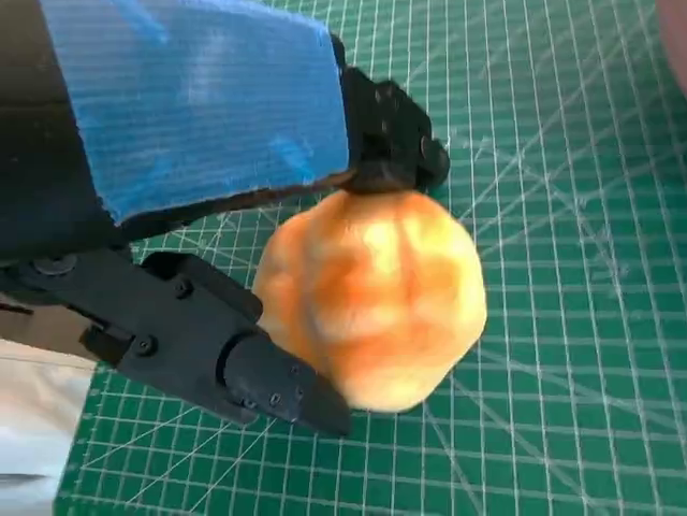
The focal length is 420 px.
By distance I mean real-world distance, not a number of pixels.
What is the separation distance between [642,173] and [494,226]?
59mm

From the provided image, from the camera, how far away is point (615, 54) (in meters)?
0.184

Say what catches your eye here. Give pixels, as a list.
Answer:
- bread (370, 302)

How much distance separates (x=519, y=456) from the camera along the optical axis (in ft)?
0.437

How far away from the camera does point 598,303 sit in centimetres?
14.6

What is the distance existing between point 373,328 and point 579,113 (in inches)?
5.50

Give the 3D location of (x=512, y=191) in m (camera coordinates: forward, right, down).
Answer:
(0.170, 0.069, -0.028)

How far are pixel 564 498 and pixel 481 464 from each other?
0.025 meters

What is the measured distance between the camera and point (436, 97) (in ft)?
0.650

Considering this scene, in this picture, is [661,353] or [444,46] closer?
[661,353]

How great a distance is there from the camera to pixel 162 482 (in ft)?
0.521

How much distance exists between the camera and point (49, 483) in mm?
170

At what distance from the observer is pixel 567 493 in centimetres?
12.6

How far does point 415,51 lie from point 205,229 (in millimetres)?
138

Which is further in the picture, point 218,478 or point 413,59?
point 413,59

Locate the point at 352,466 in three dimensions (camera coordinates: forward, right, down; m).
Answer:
(0.145, 0.004, 0.071)

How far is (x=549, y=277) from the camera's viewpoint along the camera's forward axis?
0.502 ft

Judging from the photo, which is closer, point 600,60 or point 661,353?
point 661,353
